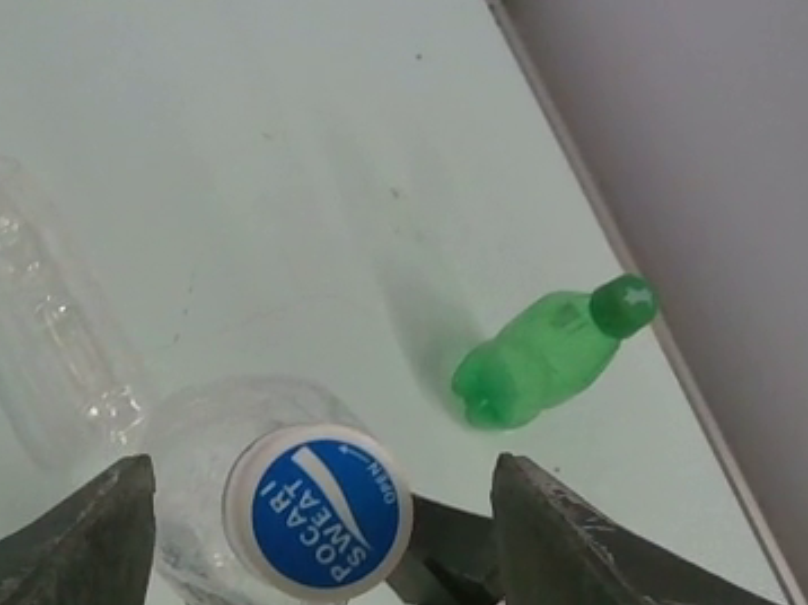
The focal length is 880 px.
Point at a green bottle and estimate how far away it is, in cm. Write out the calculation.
Pixel: (547, 355)
Edge pixels: (526, 309), (584, 387)
Span in the image = √((584 - 526)² + (387 - 309)²) = 97 px
True span ≈ 5.7 cm
Depth = focal length × true span / span in the image = 880 × 5.7 / 97 = 51.7 cm
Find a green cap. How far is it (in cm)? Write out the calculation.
Pixel: (624, 305)
Edge pixels: (596, 324), (650, 287)
Span in the image = √((650 - 596)² + (324 - 287)²) = 65 px
True span ≈ 3.4 cm
Depth = focal length × true span / span in the image = 880 × 3.4 / 65 = 46.0 cm
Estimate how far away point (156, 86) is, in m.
0.599
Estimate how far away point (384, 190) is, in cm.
63.9
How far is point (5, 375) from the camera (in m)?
0.492
